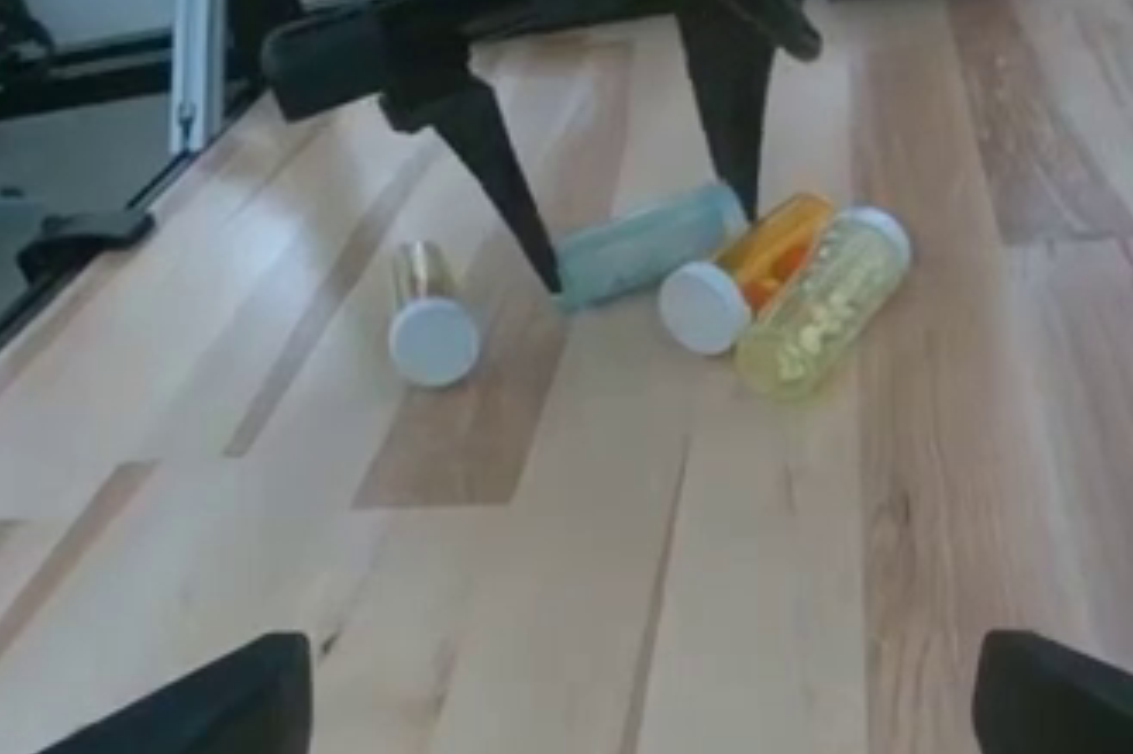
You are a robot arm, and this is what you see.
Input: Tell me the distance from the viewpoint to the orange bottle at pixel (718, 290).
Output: approx. 31.0 centimeters
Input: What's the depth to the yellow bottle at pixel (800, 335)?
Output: approx. 30.7 centimeters
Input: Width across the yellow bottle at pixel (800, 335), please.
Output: approx. 2.4 centimeters
